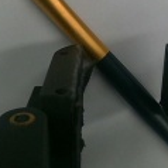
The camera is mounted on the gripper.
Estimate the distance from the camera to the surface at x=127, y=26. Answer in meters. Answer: around 0.117 m
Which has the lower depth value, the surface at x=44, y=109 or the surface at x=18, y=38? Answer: the surface at x=44, y=109
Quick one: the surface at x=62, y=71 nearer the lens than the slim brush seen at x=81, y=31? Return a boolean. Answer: true
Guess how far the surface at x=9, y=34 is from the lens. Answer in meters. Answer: around 0.112 m
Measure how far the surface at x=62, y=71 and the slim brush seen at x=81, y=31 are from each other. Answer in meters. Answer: around 0.035 m
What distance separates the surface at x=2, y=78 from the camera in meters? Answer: around 0.113 m
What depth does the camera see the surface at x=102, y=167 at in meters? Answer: around 0.119 m
